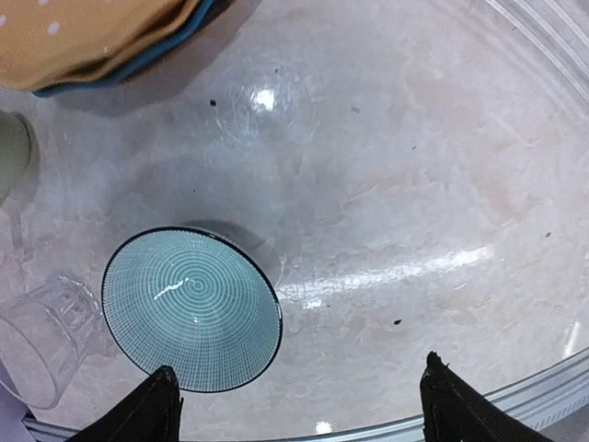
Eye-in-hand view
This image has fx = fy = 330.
Prompt: Compared with the jaws, is the small light-blue bowl near 190,306 on the left or the right? Tell me briefly.
Response: Left, as far as I can tell.

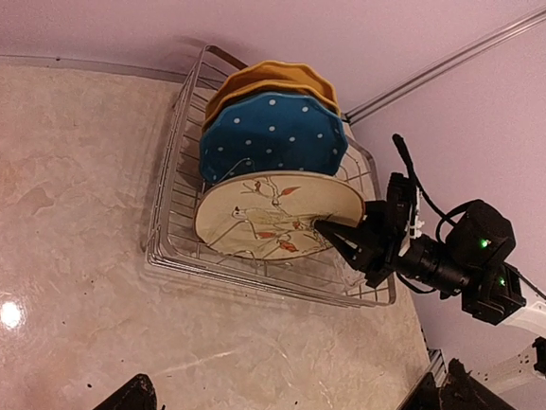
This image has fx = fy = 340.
Prompt: Compared with the jaws, is the blue dotted plate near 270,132 on the left or the right? Tell me briefly.
Response: Left, as far as I can tell.

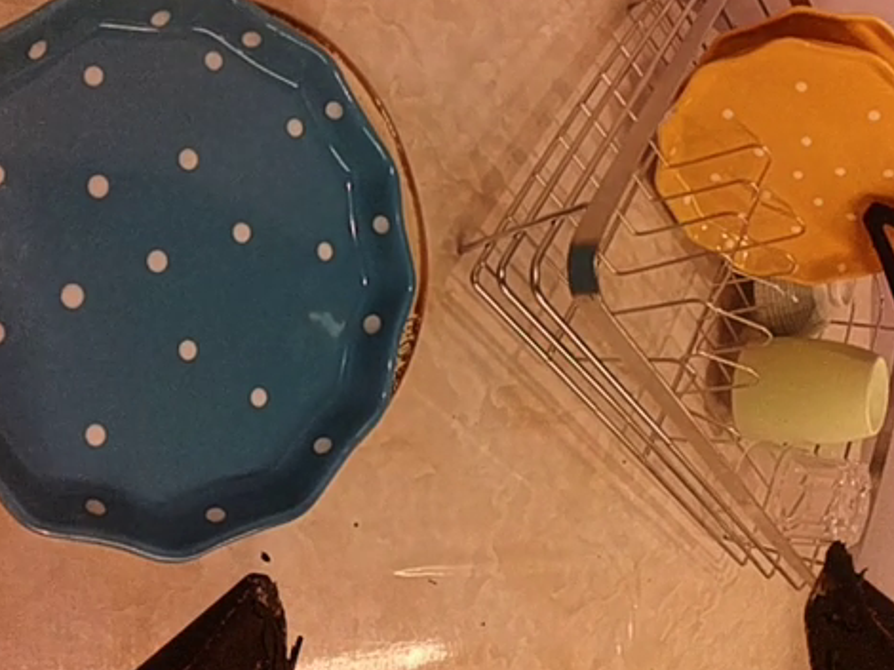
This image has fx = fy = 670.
Prompt: Compared with the jaws, is the blue plate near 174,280 on the left or the right? Tell me briefly.
Response: Left, as far as I can tell.

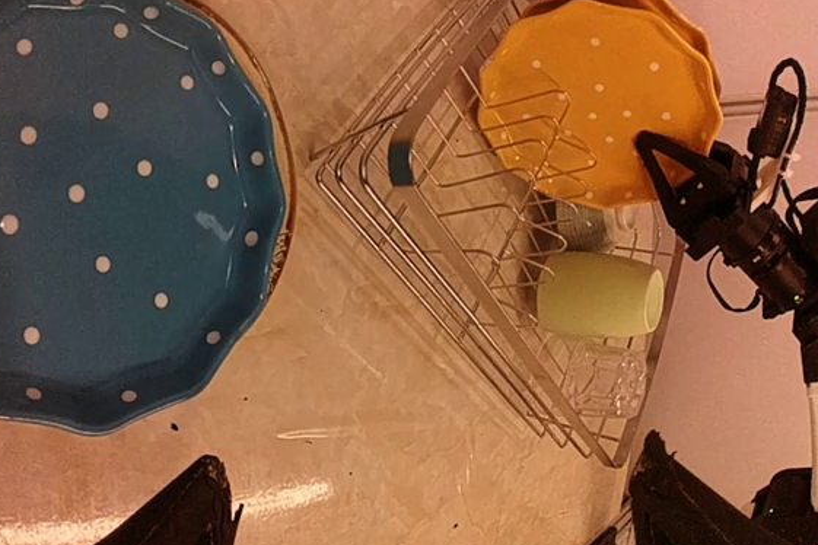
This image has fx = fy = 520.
Prompt: Compared with the jaws, is the pale green mug on the left or the right? Tell me briefly.
Response: Right, as far as I can tell.

